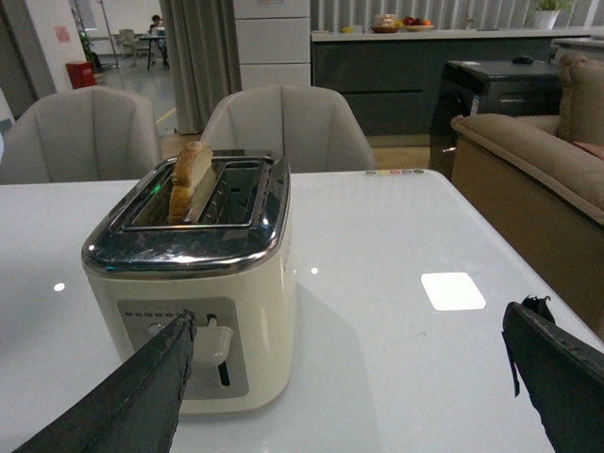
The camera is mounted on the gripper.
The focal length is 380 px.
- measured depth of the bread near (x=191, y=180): 335 millimeters
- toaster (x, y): (x=190, y=284)
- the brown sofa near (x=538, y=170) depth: 1222 millimeters
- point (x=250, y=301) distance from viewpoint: 270 millimeters
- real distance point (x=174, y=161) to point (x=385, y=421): 351 millimeters
